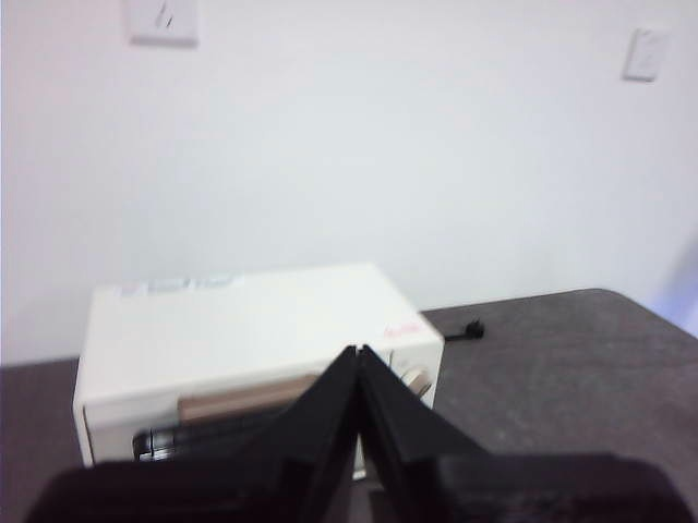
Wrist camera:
The point at column 176, row 362 and the oven located at column 256, row 353 sit about 7.5 cm from each other.
The point at column 620, row 61 and the point at column 5, row 329 sit about 114.1 cm from each other.
The point at column 630, row 108 and the point at column 38, row 118 sit about 102.5 cm from each other.
The point at column 146, row 457 and the point at column 410, row 278 sit about 62.2 cm from each other.
Looking through the camera, the point at column 38, row 118 is about 65.3 cm away.
From where the picture was taken, the oven located at column 256, row 353 is about 49.0 cm away.
